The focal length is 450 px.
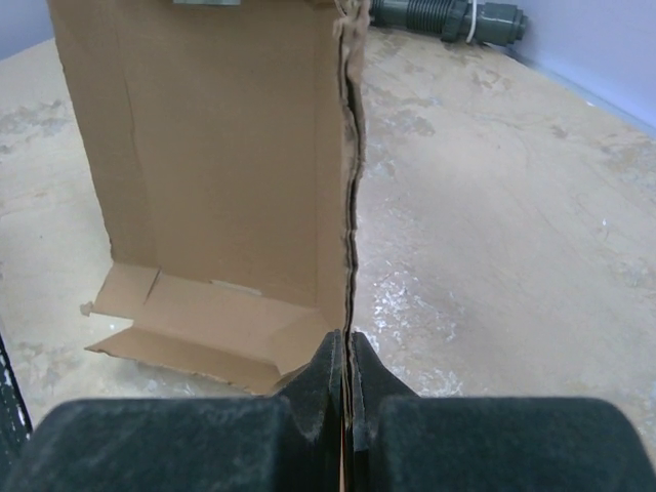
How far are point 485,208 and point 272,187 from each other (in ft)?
0.782

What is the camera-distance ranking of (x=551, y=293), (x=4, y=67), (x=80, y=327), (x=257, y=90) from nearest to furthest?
(x=257, y=90)
(x=551, y=293)
(x=80, y=327)
(x=4, y=67)

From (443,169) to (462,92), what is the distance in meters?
0.140

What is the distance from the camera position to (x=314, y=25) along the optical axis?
11.59 inches

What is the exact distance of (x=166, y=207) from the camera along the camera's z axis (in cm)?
42.9

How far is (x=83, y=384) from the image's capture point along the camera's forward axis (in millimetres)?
429

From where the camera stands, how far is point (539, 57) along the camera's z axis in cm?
60.6

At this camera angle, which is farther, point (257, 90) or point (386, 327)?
point (386, 327)

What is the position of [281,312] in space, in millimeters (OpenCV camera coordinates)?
(-44, 64, 431)

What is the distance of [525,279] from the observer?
42.7cm

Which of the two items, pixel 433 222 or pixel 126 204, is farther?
pixel 433 222

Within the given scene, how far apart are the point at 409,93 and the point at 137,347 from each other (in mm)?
448

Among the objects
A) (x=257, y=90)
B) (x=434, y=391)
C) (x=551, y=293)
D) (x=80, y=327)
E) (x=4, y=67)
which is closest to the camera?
(x=257, y=90)

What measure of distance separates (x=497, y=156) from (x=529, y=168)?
39 mm

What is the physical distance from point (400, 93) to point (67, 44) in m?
0.388

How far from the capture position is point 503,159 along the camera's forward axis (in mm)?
512

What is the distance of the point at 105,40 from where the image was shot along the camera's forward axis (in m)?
0.343

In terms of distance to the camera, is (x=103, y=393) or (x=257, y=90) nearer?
(x=257, y=90)

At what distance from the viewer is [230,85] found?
345mm

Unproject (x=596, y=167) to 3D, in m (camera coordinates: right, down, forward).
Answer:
(0.306, -0.089, 0.489)

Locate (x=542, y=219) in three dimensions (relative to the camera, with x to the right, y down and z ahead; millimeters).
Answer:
(229, -28, 460)

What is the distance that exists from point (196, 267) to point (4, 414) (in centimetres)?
21.7

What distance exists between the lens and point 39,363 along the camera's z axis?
447 millimetres
